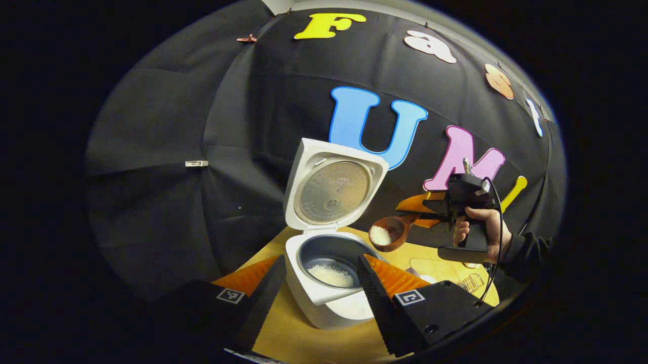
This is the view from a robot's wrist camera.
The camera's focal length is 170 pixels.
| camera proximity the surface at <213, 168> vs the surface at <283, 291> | the surface at <283, 291> |
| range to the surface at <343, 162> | 13.4 in |
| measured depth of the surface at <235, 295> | 2.4 in |
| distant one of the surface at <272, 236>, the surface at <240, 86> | the surface at <272, 236> |
